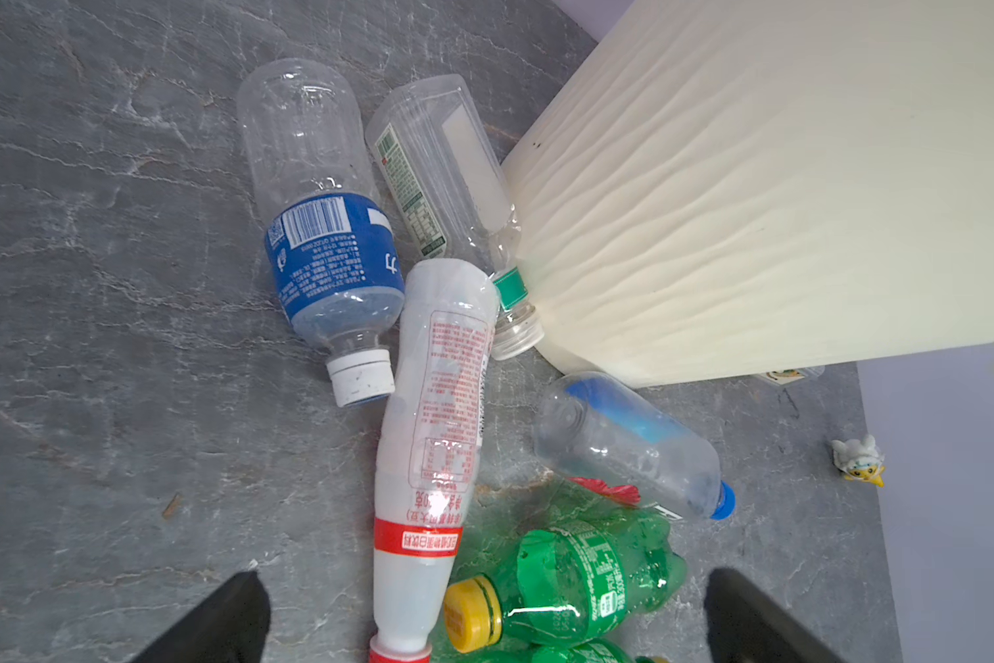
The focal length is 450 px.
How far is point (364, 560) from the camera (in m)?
0.242
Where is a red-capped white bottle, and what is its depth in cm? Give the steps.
Position in the image: (431, 450)
Opposite edges: (375, 472), (474, 486)
Size in the image = √((474 − 375)² + (486 − 472)²) = 100 px
True size ≈ 5.0 cm
Depth = focal length × true size ÷ size in the image = 450 × 5.0 ÷ 100 = 22.5 cm
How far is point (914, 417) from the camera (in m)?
0.627
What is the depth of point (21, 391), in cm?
18.5
